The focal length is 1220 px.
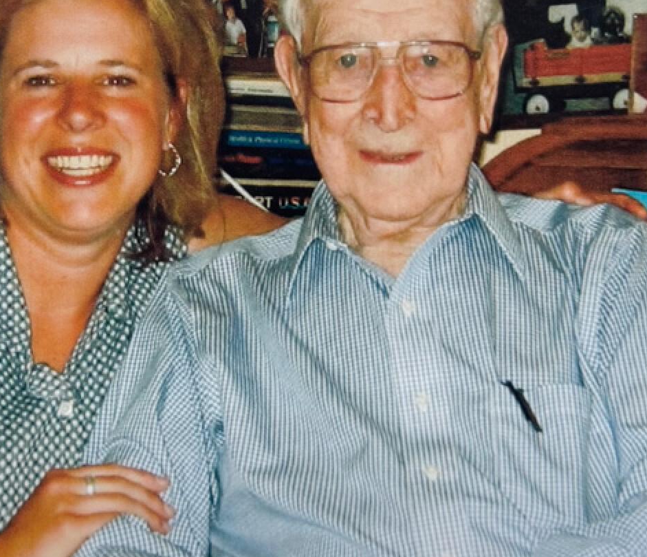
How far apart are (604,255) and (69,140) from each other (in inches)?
25.5

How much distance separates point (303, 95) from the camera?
154cm

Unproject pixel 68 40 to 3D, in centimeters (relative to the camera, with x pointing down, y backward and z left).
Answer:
(-30, -152, 32)

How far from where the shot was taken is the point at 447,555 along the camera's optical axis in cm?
135

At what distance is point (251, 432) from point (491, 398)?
277mm

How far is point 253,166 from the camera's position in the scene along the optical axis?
262 cm

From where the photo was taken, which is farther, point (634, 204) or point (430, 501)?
point (634, 204)

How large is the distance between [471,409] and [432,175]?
11.0 inches

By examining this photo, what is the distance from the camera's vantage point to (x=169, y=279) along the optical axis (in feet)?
5.09

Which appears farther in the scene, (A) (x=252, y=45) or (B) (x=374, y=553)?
(A) (x=252, y=45)

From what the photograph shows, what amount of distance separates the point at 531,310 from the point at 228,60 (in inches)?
50.0

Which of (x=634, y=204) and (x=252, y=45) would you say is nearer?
(x=634, y=204)

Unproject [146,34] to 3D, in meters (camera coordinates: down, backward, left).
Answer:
(-0.32, -1.58, 0.23)

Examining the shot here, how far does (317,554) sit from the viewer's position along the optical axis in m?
1.38

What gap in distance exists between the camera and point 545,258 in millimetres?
1486

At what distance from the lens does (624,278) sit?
142 centimetres

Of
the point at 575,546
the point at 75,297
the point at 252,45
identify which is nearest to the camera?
the point at 575,546

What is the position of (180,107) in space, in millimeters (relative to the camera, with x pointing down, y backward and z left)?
(-238, -1680, 198)

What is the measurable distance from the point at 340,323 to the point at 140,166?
33 cm

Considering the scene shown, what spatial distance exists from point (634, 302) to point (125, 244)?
0.68 meters

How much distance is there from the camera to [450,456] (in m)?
1.39

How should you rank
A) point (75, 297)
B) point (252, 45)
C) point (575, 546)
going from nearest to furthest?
point (575, 546) → point (75, 297) → point (252, 45)

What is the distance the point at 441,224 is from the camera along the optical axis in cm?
154
